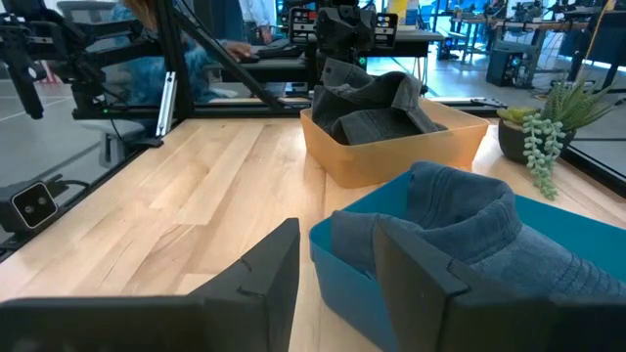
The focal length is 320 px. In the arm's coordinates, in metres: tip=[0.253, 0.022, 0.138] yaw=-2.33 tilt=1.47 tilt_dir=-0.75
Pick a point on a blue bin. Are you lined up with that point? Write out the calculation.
Blue bin: at (590, 238)
Spot straight below the gripper: below the picture
Offset right in the picture ≈ 0.217 m
Offset up in the picture ≈ 0.121 m
Picture right, in the arm's axes = (cos(yaw), sin(yaw)) = (cos(-2.33), sin(-2.33)) = (-0.688, -0.725)
Picture up, in the arm's axes = (-sin(yaw), cos(yaw)) = (0.725, -0.688)
Move = offset right × picture right + offset up × picture up = 0.217 × (-0.688, -0.725) + 0.121 × (0.725, -0.688) = (-0.062, -0.241) m
Target = tip + move = (0.253, 0.022) + (-0.062, -0.241) = (0.191, -0.219) m
Length of the move = √((-0.062)² + (-0.241)²) = 0.249 m
Lined up (within 0.02 m)? 0.249 ≥ 0.02, so no
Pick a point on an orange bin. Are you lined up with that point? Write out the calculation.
Orange bin: at (362, 165)
Spot straight below the gripper: below the picture
Offset right in the picture ≈ 0.054 m
Offset up in the picture ≈ 0.296 m
Picture right, in the arm's axes = (cos(yaw), sin(yaw)) = (cos(-2.33), sin(-2.33)) = (-0.688, -0.725)
Picture up, in the arm's axes = (-sin(yaw), cos(yaw)) = (0.725, -0.688)
Move = offset right × picture right + offset up × picture up = 0.054 × (-0.688, -0.725) + 0.296 × (0.725, -0.688) = (0.177, -0.243) m
Target = tip + move = (0.253, 0.022) + (0.177, -0.243) = (0.430, -0.221) m
Length of the move = √(0.177² + (-0.243)²) = 0.301 m
Lined up (within 0.02 m)? 0.301 ≥ 0.02, so no
